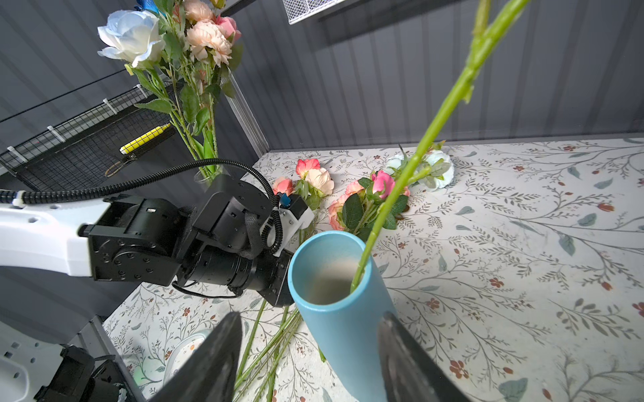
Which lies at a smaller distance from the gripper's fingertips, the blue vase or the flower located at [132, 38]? blue vase
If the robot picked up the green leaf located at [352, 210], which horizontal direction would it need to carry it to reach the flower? left
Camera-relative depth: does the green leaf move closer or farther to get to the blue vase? closer
